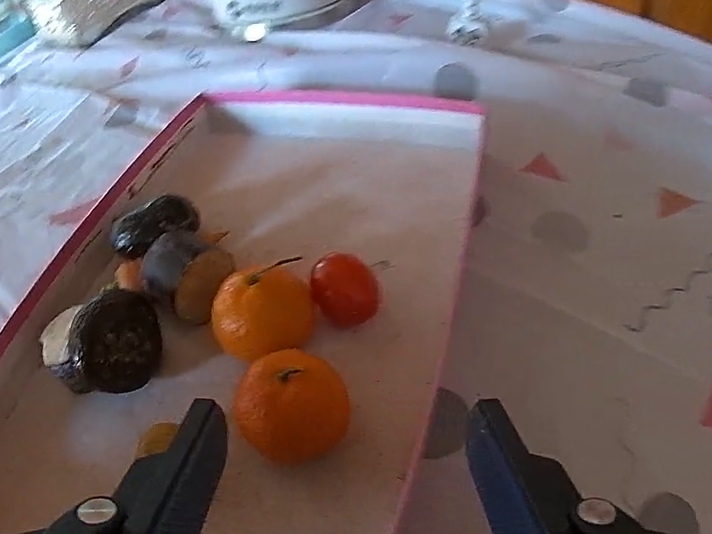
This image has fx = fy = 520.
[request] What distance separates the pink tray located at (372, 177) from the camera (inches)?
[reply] 11.3
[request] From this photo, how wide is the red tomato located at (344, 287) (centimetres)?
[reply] 2.5
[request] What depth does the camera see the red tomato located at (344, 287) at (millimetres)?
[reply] 206
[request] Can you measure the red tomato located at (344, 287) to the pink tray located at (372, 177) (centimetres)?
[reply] 10.0
